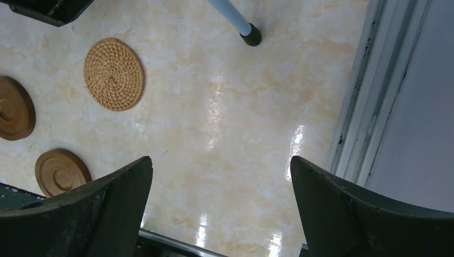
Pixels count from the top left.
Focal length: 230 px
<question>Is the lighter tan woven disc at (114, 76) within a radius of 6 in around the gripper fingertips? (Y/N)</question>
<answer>N</answer>
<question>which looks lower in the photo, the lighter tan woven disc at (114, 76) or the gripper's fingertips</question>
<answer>the gripper's fingertips</answer>
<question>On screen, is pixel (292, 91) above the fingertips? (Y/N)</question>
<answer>Y</answer>
